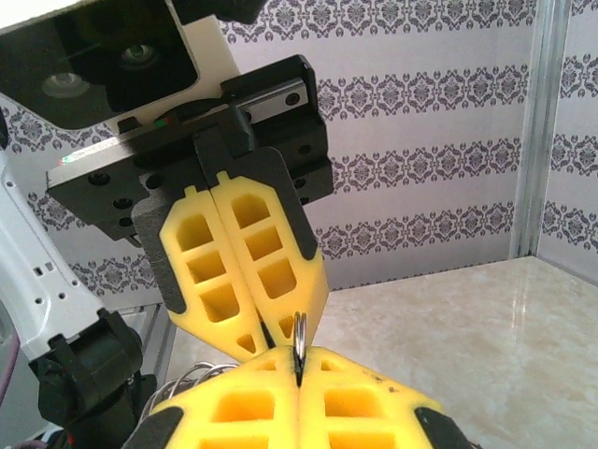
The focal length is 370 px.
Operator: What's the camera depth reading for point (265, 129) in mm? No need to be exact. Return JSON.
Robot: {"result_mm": 148}
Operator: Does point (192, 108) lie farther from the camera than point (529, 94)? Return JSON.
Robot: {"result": false}
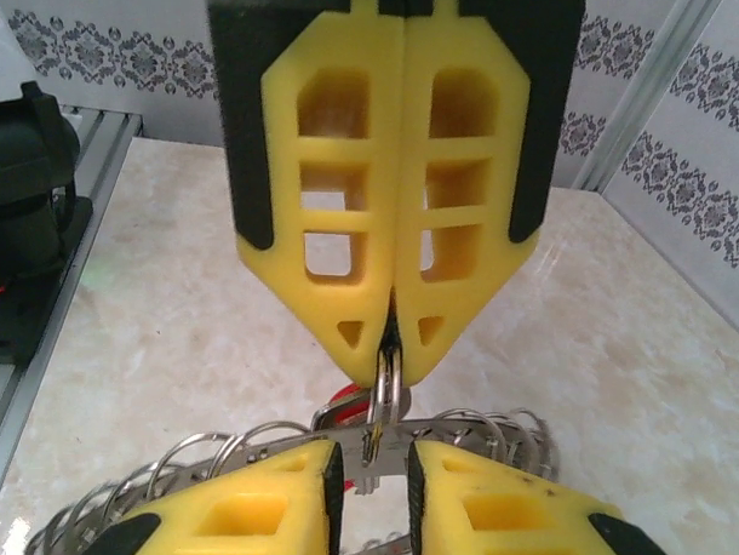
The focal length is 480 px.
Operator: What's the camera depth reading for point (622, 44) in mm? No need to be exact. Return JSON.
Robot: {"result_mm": 692}
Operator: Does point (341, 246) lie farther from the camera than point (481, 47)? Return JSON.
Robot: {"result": true}
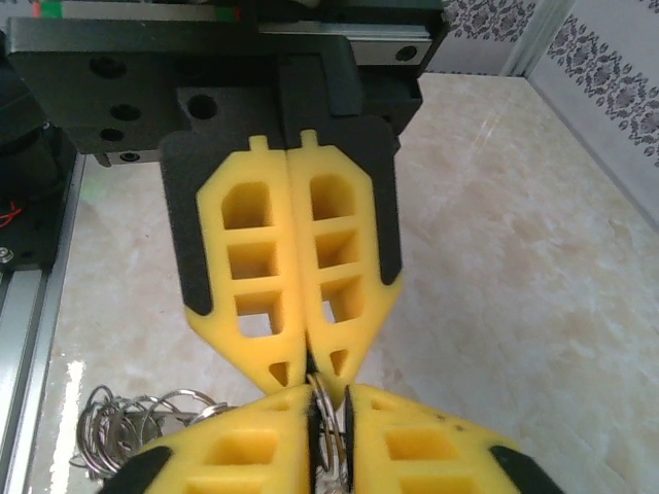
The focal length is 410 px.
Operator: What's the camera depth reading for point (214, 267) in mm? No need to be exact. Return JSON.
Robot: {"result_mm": 85}
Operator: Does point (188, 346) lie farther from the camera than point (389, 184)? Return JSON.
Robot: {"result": true}
